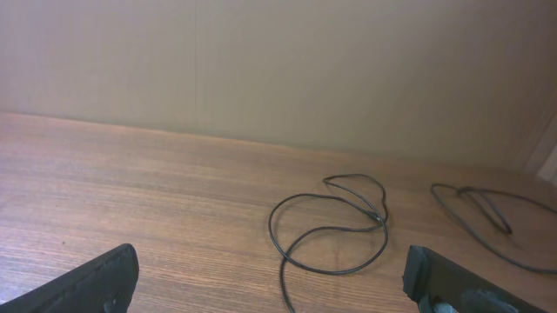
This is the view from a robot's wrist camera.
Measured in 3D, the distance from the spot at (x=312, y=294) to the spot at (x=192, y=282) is 12.5 cm.
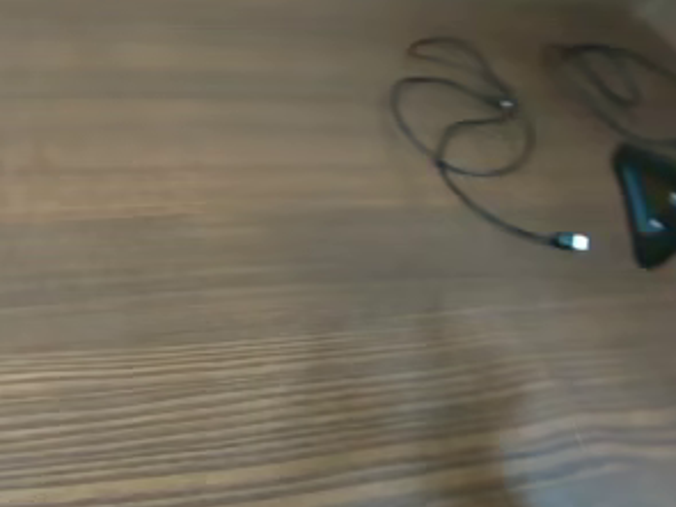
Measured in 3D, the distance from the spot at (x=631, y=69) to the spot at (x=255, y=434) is 79.6 cm.
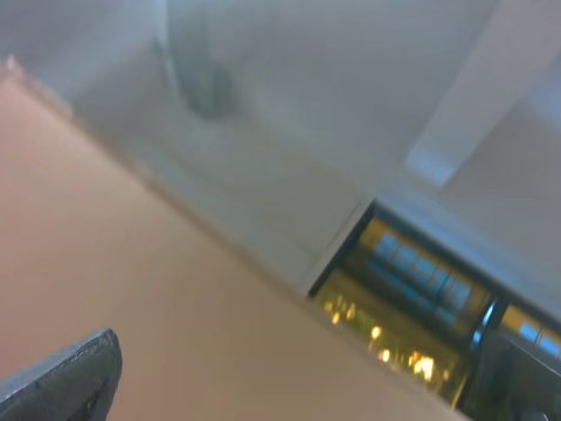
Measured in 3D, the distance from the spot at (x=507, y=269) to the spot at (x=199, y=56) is 254.5 cm.
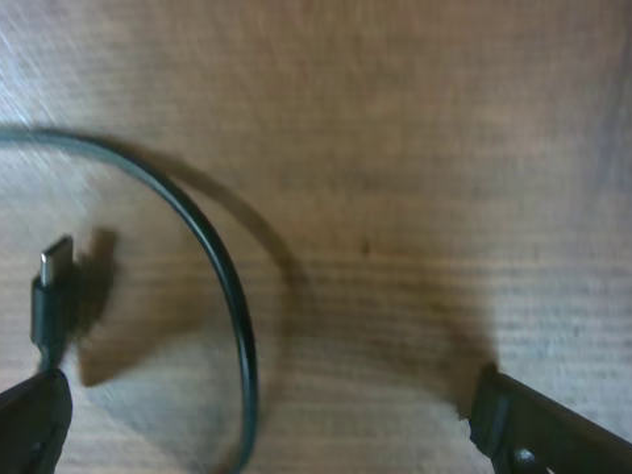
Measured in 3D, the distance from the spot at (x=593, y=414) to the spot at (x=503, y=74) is 8.0 cm.
